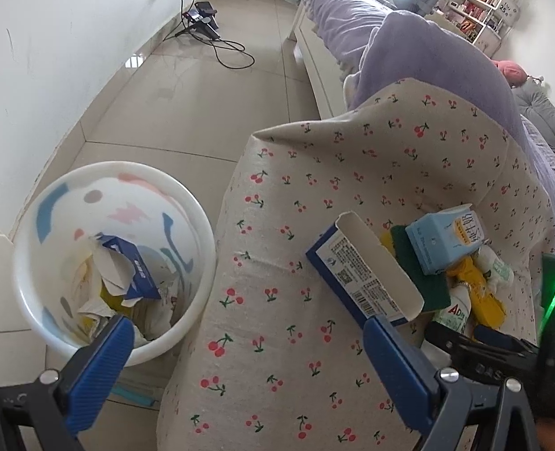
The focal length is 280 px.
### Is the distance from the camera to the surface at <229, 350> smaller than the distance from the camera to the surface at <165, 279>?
yes

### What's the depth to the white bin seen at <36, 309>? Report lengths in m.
0.150 m

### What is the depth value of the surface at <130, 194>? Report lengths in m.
0.260 m

